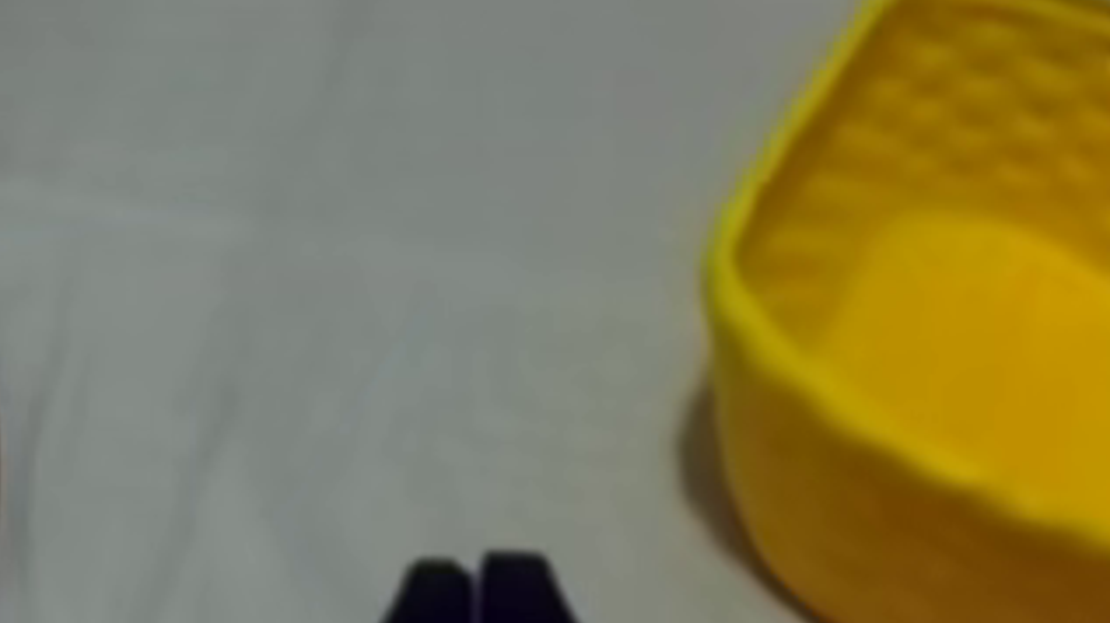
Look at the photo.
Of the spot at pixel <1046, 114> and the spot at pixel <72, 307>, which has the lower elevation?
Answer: spot at pixel <72, 307>
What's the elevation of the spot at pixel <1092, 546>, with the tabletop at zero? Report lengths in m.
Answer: 0.097
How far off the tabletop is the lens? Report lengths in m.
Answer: 0.348
